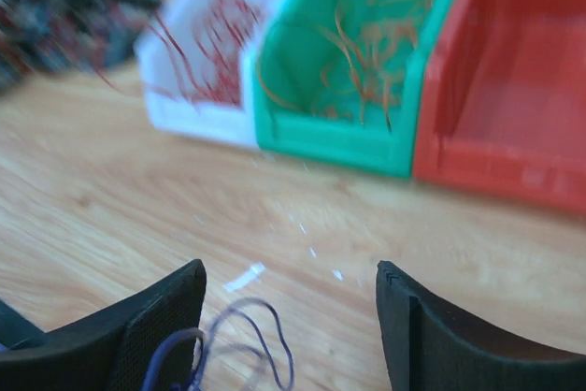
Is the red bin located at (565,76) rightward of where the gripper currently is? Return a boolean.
True
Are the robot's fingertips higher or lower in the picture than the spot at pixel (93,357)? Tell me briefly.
In the picture, the robot's fingertips appear higher than the spot at pixel (93,357).
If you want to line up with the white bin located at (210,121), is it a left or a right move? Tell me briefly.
Left, that's it.
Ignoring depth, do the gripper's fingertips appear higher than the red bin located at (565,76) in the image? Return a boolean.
False.
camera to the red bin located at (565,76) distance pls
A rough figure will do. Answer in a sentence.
It's 279mm away.
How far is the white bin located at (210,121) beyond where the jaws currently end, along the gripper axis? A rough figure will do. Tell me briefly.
Still 190mm.
